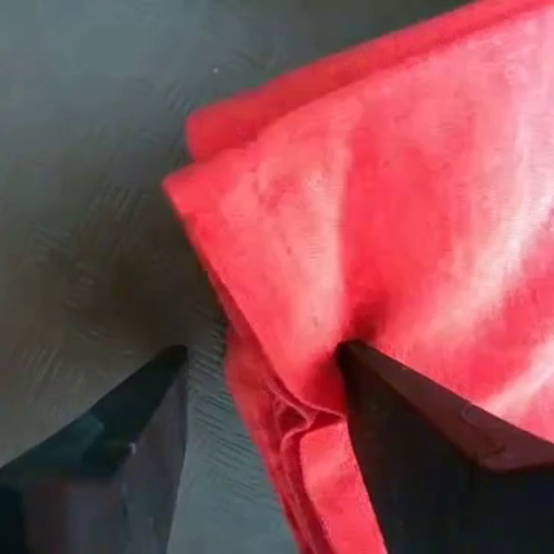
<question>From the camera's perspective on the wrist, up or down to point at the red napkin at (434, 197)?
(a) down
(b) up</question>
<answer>b</answer>
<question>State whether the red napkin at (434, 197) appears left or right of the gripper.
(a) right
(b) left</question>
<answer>a</answer>
